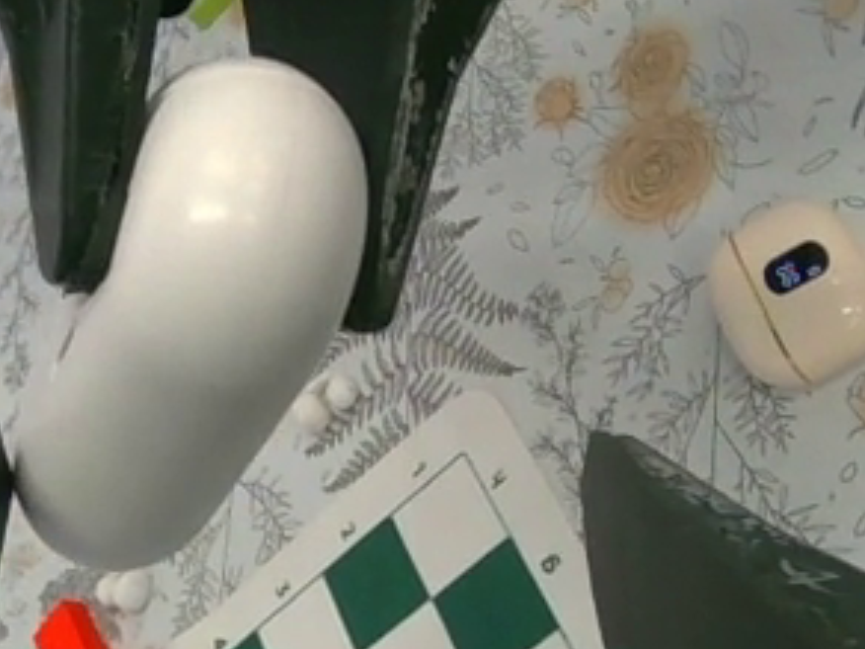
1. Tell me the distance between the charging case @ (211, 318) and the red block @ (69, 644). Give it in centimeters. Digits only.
46.0
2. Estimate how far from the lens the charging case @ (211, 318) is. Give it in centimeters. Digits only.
11.8
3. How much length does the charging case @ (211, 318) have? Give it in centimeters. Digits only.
5.9
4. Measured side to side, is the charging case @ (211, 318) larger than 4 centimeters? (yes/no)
No
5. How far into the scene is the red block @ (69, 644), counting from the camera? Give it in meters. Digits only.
0.545
